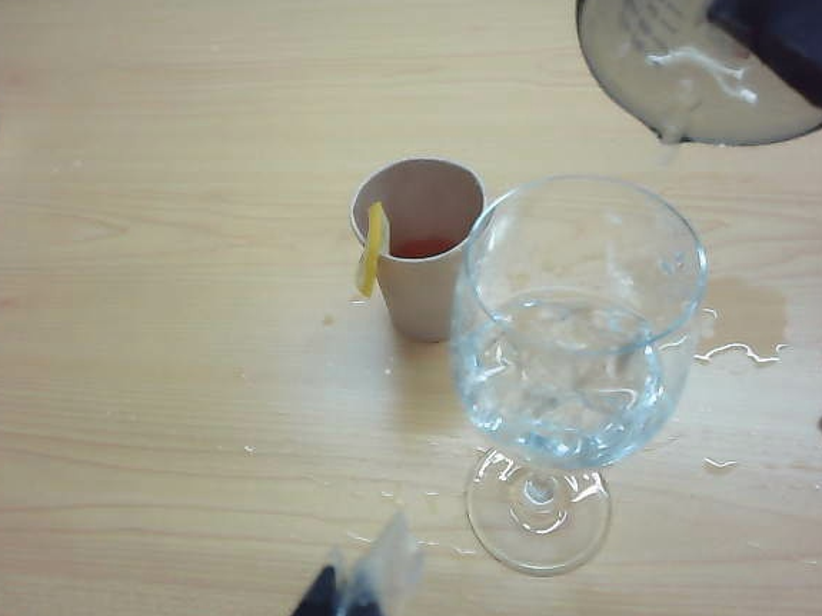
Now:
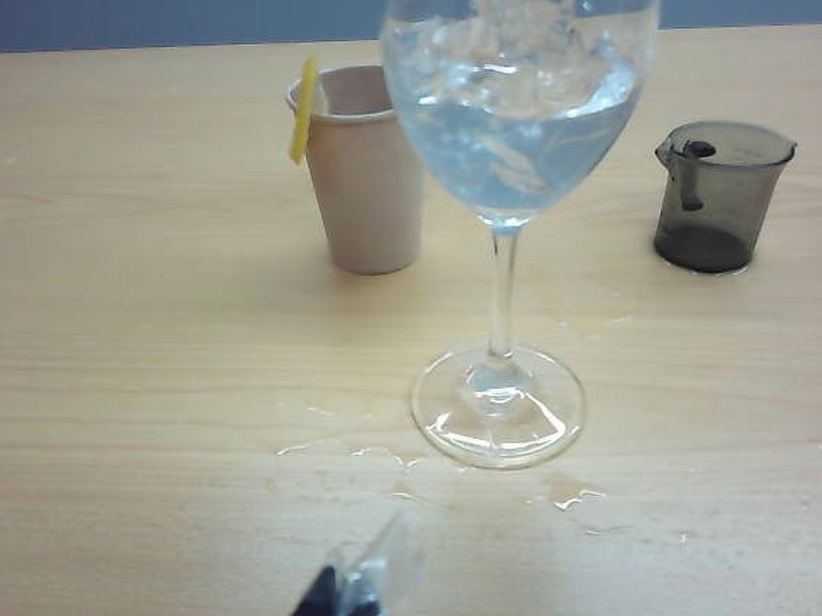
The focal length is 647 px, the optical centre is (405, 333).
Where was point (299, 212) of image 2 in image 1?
[358, 253]
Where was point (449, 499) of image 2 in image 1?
[496, 603]
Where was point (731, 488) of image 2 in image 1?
[717, 604]
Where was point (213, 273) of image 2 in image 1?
[288, 336]
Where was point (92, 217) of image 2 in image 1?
[169, 255]
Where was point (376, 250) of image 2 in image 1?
[433, 329]
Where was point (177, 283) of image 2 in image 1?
[259, 348]
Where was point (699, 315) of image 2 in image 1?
[719, 408]
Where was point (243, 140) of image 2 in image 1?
[295, 140]
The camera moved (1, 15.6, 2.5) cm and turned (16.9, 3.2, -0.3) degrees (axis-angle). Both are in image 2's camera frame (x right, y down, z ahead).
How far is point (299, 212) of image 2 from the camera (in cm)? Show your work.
Same point in image 1: (358, 253)
Lens distortion: small
Without the rotation = (358, 253) rotated by (-16.9, -3.2, 0.3) degrees = (321, 445)
Shift in y = 445 − 212 = 233 px
Pixels from centre = 445 − 333 = 112 px
Depth = (focal length × move down − pixels from centre × move ahead) / shift = (647 × 15.6 − 112 × 2.5) / 233 = (10093.2 − 280) / 233 = 9813.2 / 233 = 42.1 cm
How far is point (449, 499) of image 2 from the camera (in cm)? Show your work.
Same point in image 1: (496, 603)
Lens distortion: small
Without the rotation = (496, 603) rotated by (-16.9, -3.2, 0.3) degrees = (471, 865)
Shift in y = 865 − 499 = 366 px
Pixels from centre = 865 − 333 = 532 px
Depth = (focal length × move down − pixels from centre × move ahead) / shift = (647 × 15.6 − 532 × 2.5) / 366 = (10093.2 − 1330) / 366 = 8763.2 / 366 = 23.9 cm
